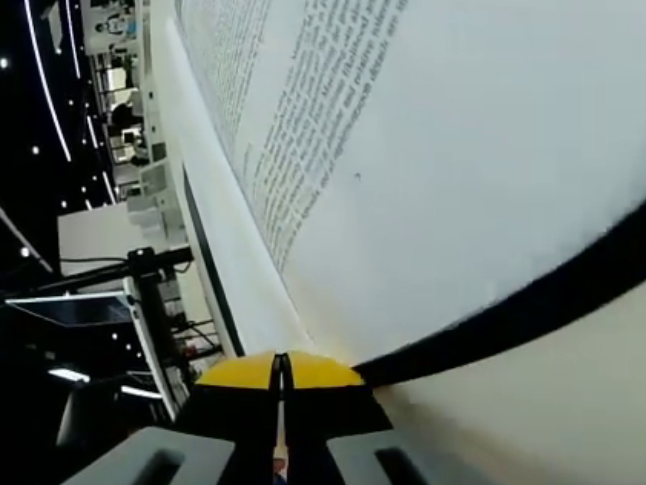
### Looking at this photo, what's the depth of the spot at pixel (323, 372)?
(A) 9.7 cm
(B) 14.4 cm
(A) 9.7 cm

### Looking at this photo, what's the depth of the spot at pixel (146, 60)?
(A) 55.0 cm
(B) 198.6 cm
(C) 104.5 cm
(B) 198.6 cm

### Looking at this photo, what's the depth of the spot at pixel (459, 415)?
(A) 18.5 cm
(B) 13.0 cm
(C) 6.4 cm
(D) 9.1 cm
(C) 6.4 cm

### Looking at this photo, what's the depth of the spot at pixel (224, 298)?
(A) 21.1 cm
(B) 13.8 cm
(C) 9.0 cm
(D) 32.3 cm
(D) 32.3 cm

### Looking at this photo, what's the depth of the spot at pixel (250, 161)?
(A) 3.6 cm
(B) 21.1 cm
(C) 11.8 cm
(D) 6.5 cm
(C) 11.8 cm

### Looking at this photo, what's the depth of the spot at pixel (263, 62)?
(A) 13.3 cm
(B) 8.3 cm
(B) 8.3 cm

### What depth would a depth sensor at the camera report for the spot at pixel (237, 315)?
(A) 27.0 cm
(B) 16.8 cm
(A) 27.0 cm

